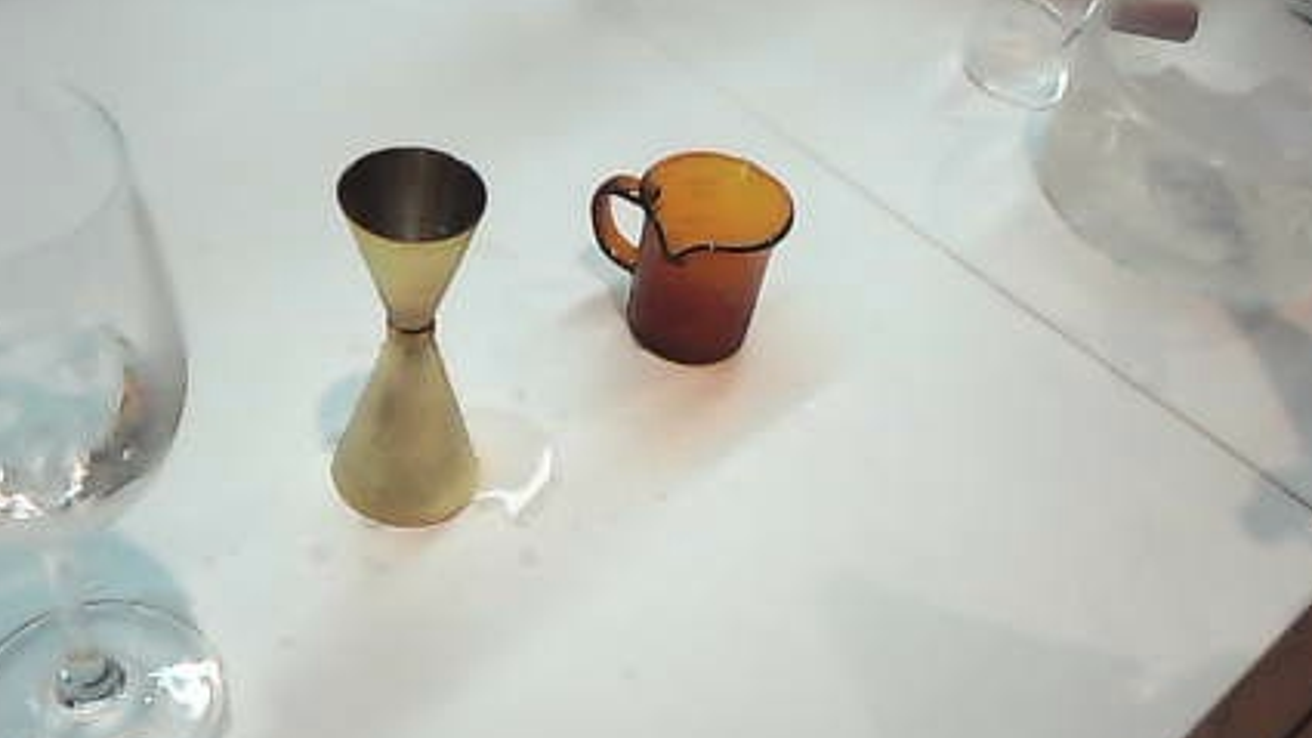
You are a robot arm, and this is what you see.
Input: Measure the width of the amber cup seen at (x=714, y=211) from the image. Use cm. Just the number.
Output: 6.0
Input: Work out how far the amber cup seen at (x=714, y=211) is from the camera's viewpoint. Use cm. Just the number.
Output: 53.6
